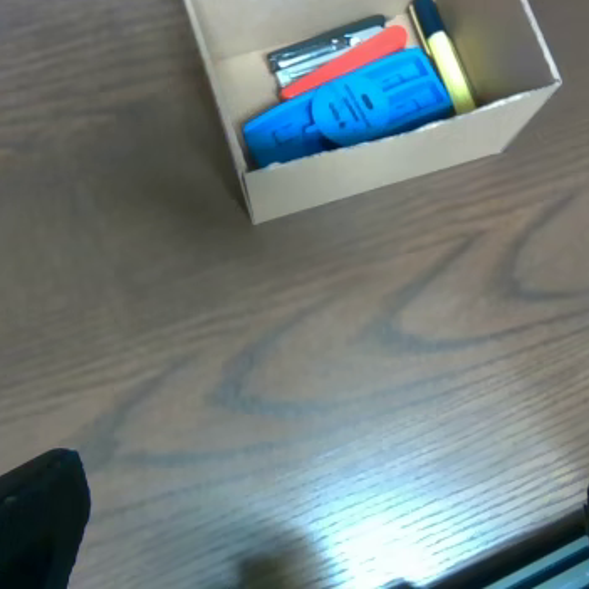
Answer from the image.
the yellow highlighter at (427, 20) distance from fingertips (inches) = 15.2
